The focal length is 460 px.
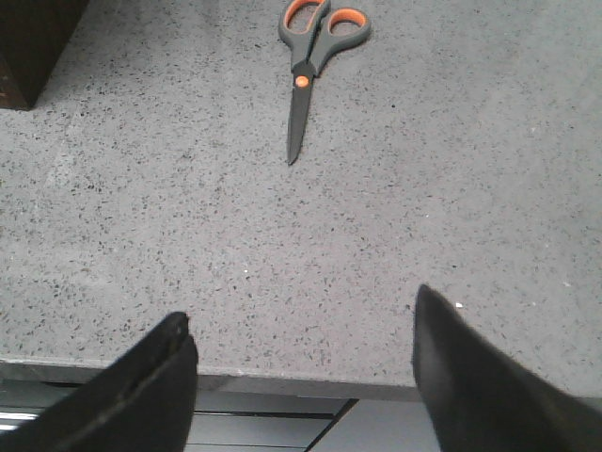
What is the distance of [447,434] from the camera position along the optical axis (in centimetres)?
9.7

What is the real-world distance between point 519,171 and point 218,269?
23.3 cm

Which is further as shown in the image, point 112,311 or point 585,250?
point 585,250

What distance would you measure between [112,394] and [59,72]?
34.1 centimetres

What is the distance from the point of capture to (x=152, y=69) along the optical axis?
366 mm

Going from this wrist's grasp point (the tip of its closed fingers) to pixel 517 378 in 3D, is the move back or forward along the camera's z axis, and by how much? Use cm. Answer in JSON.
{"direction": "back", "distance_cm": 3.8}

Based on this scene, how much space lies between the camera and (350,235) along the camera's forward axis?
0.991ft

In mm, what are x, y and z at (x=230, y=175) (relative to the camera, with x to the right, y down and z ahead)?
(-46, -27, 318)

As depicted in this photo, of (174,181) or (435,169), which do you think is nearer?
(174,181)

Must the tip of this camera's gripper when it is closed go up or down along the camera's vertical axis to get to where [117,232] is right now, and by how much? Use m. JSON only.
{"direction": "up", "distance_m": 0.021}

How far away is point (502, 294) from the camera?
290 millimetres

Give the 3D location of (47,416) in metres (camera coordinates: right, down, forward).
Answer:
(-0.038, 0.031, 0.072)

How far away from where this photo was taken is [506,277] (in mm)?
297

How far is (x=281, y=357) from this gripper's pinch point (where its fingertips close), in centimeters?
14.6

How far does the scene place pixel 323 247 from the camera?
295 mm

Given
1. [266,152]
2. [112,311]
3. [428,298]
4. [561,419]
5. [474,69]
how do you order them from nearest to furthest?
[561,419] < [428,298] < [112,311] < [266,152] < [474,69]

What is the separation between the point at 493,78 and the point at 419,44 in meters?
0.07

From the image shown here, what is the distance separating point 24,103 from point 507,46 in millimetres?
406

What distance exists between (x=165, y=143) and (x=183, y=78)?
0.07 meters

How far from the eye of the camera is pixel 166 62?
37.2 centimetres

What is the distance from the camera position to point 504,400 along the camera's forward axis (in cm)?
7.3

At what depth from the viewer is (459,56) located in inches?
16.45

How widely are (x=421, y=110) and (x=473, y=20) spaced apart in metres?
0.15

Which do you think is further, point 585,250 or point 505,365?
point 585,250

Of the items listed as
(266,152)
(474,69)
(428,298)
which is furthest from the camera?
(474,69)

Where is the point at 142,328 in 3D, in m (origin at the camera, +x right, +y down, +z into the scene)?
(-0.085, 0.062, 0.255)

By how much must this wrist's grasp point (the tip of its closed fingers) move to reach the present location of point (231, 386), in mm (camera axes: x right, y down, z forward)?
(-39, 62, 139)
